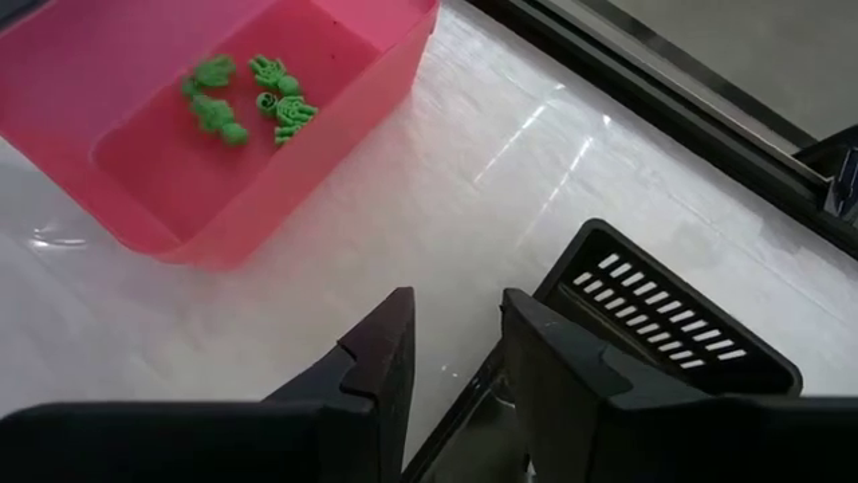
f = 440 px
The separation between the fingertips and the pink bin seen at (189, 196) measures 19.3 centimetres.
